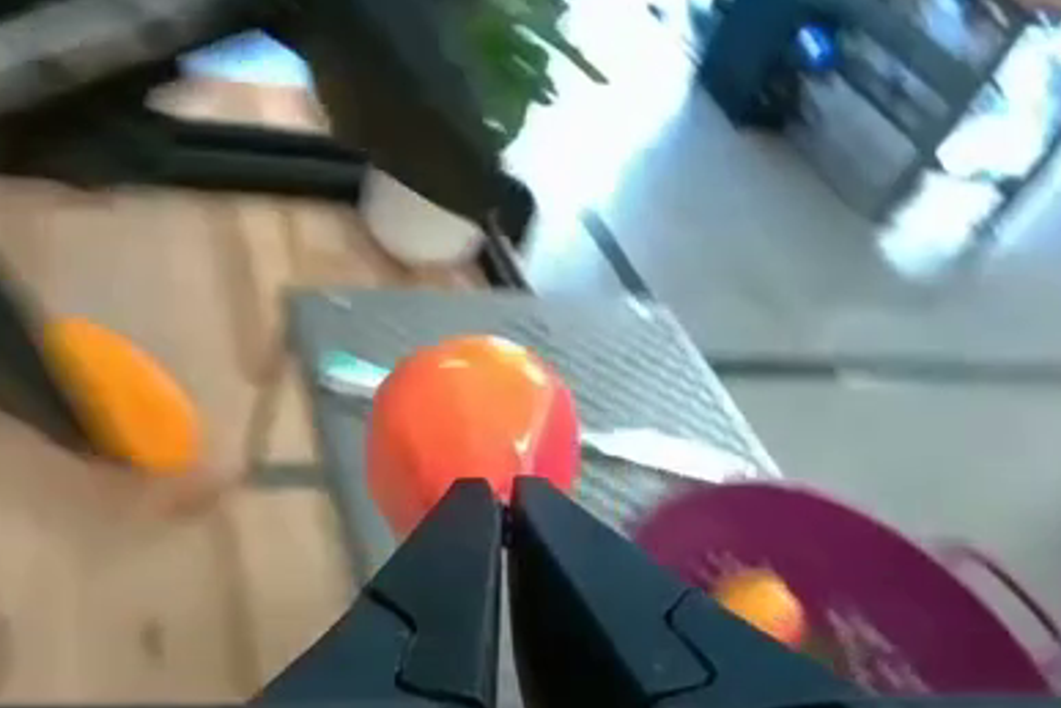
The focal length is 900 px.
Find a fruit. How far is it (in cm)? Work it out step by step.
Position in the image: (467, 429)
Endpoints: (364, 453), (571, 396)
Size in pixels = √((571 − 364)² + (453 − 396)²) = 215 px
True size ≈ 3.2 cm
Depth = focal length × true size / size in pixels = 900 × 3.2 / 215 = 13.4 cm
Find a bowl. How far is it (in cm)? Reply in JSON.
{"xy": [848, 607], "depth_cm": 31.0}
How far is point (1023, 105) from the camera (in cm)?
364.1
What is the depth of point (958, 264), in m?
3.086
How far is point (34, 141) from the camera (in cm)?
17.2
